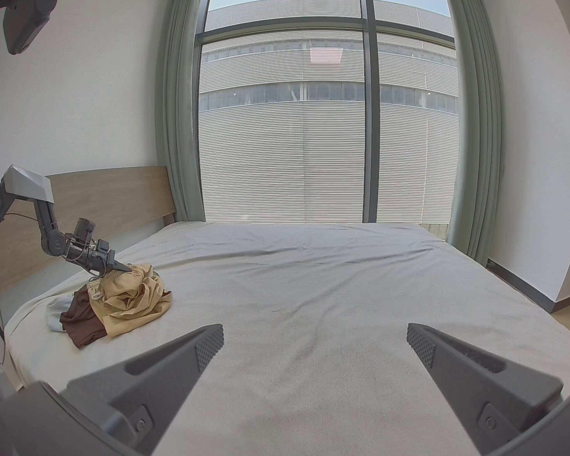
Hey, which is nearer the camera, the spot at pixel column 341, row 299 or the spot at pixel column 448, row 81?
A. the spot at pixel column 448, row 81
B. the spot at pixel column 341, row 299
B. the spot at pixel column 341, row 299
Say which is more distant from the camera: the spot at pixel column 296, row 237 or the spot at pixel column 380, row 395.
A. the spot at pixel column 296, row 237
B. the spot at pixel column 380, row 395
A. the spot at pixel column 296, row 237
Which is the more distant of the spot at pixel column 317, row 360 and the spot at pixel column 329, row 147?
A. the spot at pixel column 317, row 360
B. the spot at pixel column 329, row 147
B. the spot at pixel column 329, row 147
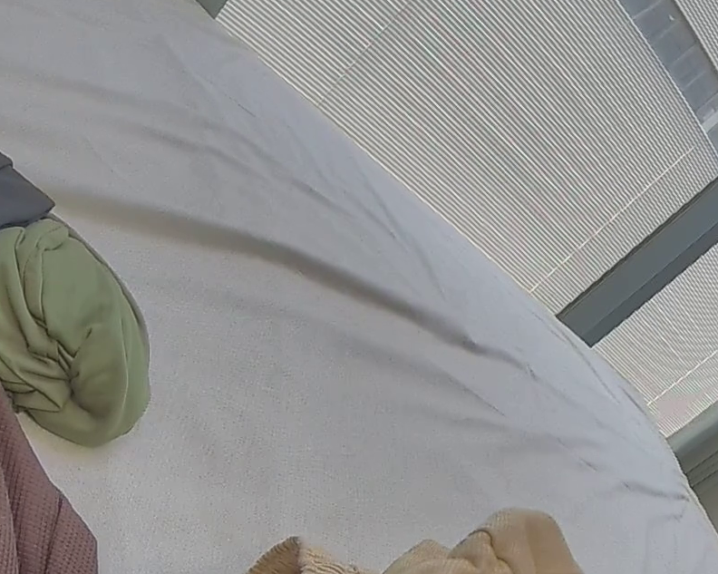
Hey, which is nearer the camera, the spot at pixel column 155, row 476 or the spot at pixel column 687, row 276?
A. the spot at pixel column 155, row 476
B. the spot at pixel column 687, row 276
A. the spot at pixel column 155, row 476
Say which is more distant from the camera: the spot at pixel column 707, row 157 or the spot at pixel column 711, row 413.
A. the spot at pixel column 707, row 157
B. the spot at pixel column 711, row 413
B. the spot at pixel column 711, row 413
Which is the more distant of the spot at pixel column 325, row 6 and the spot at pixel column 595, row 412?
A. the spot at pixel column 325, row 6
B. the spot at pixel column 595, row 412
A. the spot at pixel column 325, row 6
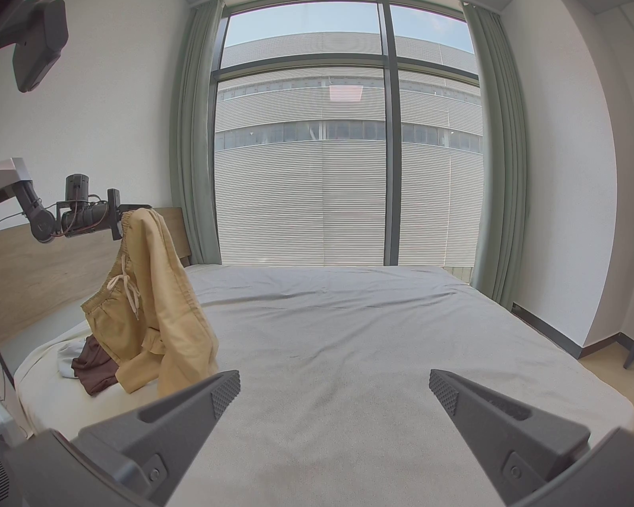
Hey, which is nearer the camera, the spot at pixel column 272, row 242 or the spot at pixel column 383, row 331?
A. the spot at pixel column 383, row 331
B. the spot at pixel column 272, row 242
A. the spot at pixel column 383, row 331
Say which is more distant from the camera: the spot at pixel column 172, row 146 or the spot at pixel column 468, row 298.
A. the spot at pixel column 468, row 298
B. the spot at pixel column 172, row 146
B. the spot at pixel column 172, row 146
Which is the more distant of the spot at pixel column 274, row 279 and the spot at pixel column 254, row 168?
A. the spot at pixel column 274, row 279
B. the spot at pixel column 254, row 168
B. the spot at pixel column 254, row 168
